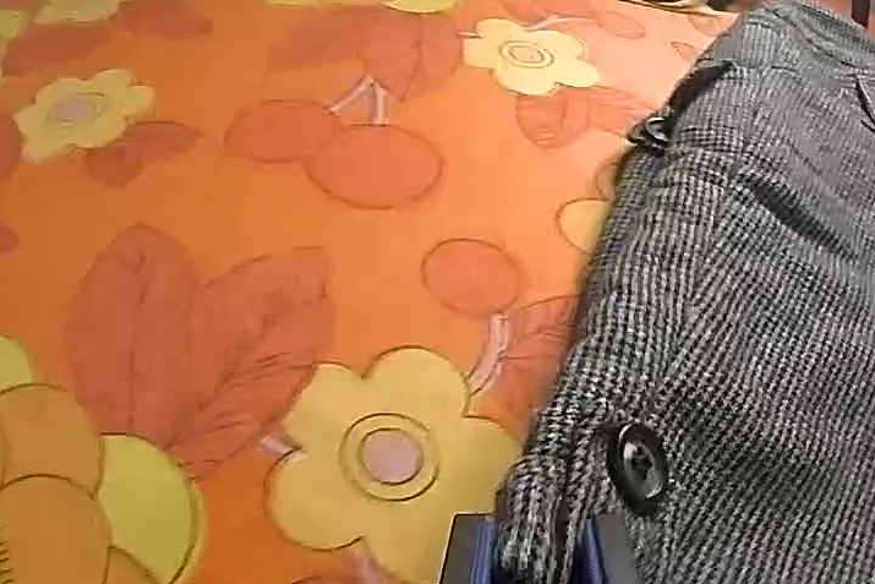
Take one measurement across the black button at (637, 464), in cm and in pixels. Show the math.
Physical span ~ 1.9 cm
Edges: (628, 421), (647, 512)
Span in the image = sqrt((647 - 628)**2 + (512 - 421)**2) = 93 px
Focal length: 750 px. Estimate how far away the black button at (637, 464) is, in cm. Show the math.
Distance = focal length * physical span / span in the image = 750 * 1.9 / 93 = 15.3 cm
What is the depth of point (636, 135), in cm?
28.8
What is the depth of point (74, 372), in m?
0.186
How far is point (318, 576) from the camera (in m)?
0.167
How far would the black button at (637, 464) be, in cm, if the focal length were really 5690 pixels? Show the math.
Distance = focal length * physical span / span in the image = 5690 * 1.9 / 93 = 116.2 cm
